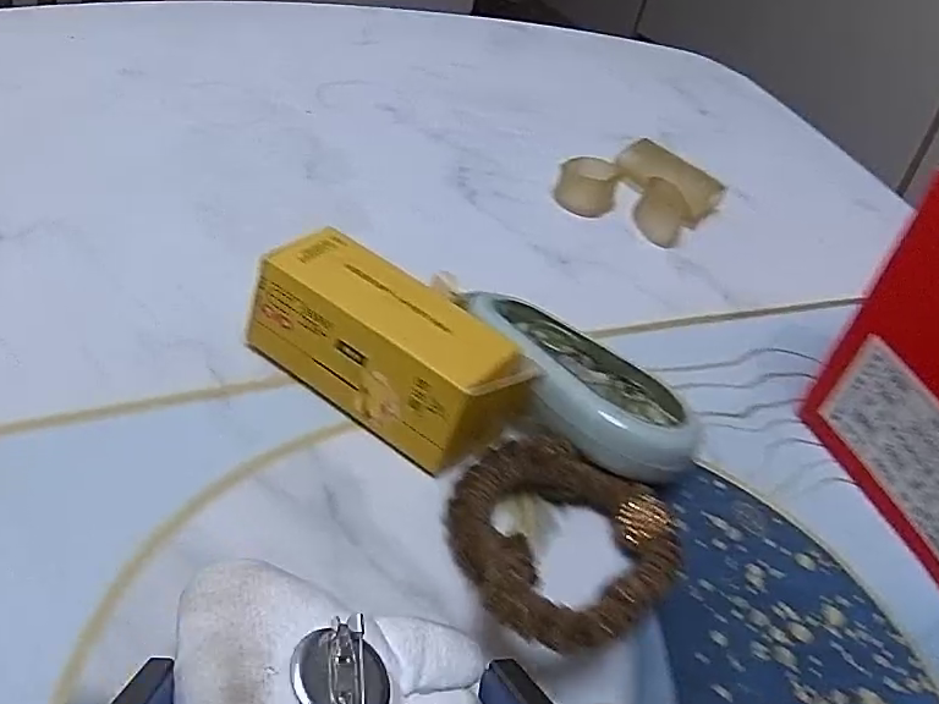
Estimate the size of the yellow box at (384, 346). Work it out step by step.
Actual size ≈ 8.1 cm
Edges: (261, 260), (501, 428)
Apparent size = √((501 − 261)² + (428 − 260)²) = 293 px
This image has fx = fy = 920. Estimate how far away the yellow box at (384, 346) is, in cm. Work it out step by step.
Depth = focal length × actual size ÷ apparent size = 920 × 8.1 ÷ 293 = 25.4 cm
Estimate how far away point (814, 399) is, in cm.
29.7
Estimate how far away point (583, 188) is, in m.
0.368
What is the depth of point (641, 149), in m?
0.399
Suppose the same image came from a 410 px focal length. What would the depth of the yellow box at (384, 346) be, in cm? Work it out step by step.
Depth = focal length × actual size ÷ apparent size = 410 × 8.1 ÷ 293 = 11.3 cm
